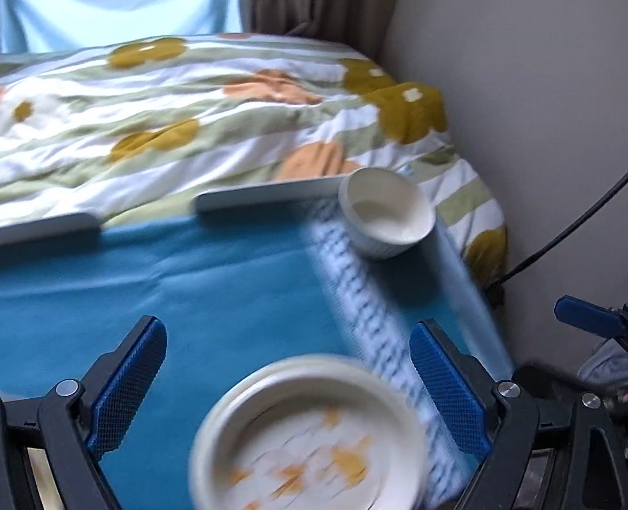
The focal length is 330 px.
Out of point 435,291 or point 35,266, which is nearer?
point 35,266

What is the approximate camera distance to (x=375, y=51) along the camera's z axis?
1.235 m

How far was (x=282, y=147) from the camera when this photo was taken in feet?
2.316

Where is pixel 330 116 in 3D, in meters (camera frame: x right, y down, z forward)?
(0.046, -0.360, 0.805)

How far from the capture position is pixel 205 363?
0.281 m

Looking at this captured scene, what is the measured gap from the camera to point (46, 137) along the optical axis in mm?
564

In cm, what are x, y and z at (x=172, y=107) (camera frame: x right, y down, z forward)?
(-34.6, -36.2, 70.3)

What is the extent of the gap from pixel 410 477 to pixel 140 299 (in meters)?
0.300

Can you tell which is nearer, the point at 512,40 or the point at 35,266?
the point at 35,266

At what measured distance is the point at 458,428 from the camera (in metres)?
0.081

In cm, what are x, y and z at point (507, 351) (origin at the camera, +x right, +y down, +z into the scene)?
(21.9, 11.1, 31.5)

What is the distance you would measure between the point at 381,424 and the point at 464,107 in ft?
3.463

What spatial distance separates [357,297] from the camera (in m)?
0.359

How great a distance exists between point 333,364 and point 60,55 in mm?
1304

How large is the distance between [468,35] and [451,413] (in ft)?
3.862

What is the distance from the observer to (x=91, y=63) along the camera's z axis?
0.703 metres

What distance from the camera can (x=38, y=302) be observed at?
25.4cm

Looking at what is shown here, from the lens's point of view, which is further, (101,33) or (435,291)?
(101,33)

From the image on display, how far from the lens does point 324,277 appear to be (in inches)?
14.25

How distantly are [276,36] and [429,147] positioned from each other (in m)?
0.747

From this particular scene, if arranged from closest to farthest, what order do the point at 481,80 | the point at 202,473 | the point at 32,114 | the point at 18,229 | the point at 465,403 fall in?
the point at 465,403 → the point at 202,473 → the point at 18,229 → the point at 32,114 → the point at 481,80

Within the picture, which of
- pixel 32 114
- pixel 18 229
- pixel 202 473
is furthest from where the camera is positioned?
pixel 32 114

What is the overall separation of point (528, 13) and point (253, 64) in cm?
86.2
